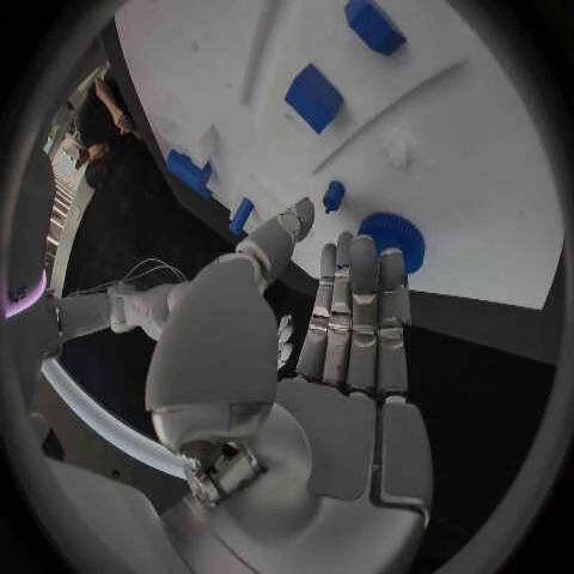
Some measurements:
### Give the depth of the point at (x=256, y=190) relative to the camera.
166 millimetres.

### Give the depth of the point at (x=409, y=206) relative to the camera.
88 millimetres.

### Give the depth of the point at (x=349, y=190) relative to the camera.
111 millimetres.

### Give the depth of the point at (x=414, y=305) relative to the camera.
207 millimetres.

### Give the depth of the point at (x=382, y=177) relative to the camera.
85 millimetres.

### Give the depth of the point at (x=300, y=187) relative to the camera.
135 millimetres.

